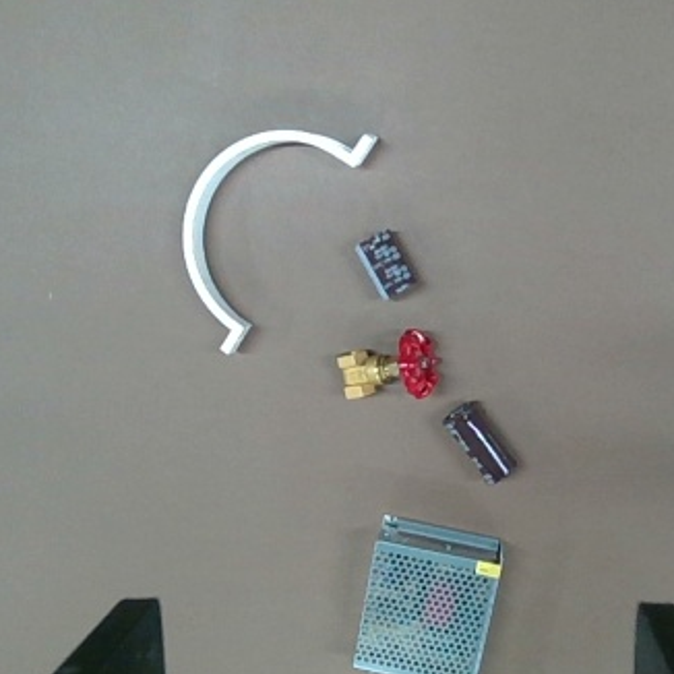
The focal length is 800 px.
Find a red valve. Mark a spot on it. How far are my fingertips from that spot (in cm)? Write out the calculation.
Where the fingertips would meet: pixel (398, 646), depth ~ 16.4 cm
Red valve: pixel (416, 356), depth ~ 58.5 cm
Forward = object depth - fingertip depth = 58.5 - 16.4 = 42.1 cm
Right of the fingertips ~ -1.3 cm
Down from the fingertips ~ -5.3 cm
Total distance = sqrt(forward**2 + right**2 + down**2) = sqrt(42.1**2 + (-1.3)**2 + (-5.3)**2) = 42.5 cm
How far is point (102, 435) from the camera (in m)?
0.653
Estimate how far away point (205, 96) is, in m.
0.608
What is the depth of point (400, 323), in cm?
62.8
